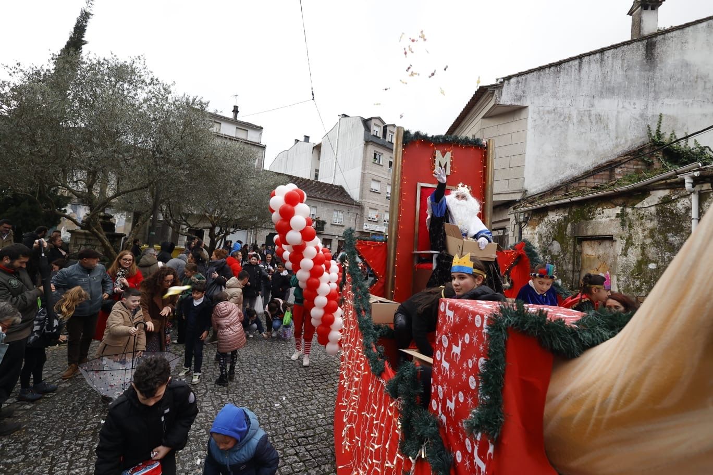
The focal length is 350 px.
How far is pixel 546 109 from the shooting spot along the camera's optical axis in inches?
469

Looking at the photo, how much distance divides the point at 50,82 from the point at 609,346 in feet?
52.6

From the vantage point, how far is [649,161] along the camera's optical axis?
36.7 ft

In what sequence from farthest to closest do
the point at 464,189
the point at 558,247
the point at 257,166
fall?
the point at 257,166, the point at 558,247, the point at 464,189

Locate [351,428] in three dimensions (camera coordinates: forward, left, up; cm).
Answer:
(297, 4, -160)

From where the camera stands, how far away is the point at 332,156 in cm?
3603

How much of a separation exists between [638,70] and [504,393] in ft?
48.5

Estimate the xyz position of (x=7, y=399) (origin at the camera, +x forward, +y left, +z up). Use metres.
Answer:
(3.67, 3.61, -1.67)

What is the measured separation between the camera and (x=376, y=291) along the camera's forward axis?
16.9 feet

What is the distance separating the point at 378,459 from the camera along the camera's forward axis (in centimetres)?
216

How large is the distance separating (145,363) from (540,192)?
12277 millimetres

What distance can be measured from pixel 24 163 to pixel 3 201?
713 centimetres

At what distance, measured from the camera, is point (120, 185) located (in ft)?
44.8

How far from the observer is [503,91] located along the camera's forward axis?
1198 cm

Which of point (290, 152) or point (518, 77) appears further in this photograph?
point (290, 152)

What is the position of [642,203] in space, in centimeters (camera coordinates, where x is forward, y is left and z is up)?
(847, -684, 82)

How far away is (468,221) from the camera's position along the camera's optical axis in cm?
466

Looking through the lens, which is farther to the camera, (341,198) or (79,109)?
(341,198)

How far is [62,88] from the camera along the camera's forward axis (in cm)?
1169

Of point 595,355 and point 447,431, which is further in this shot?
point 447,431

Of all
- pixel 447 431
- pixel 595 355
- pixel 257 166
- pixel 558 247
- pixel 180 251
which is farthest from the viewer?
pixel 257 166

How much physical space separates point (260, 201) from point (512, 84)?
49.5ft

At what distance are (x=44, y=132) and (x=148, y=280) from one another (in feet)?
32.5
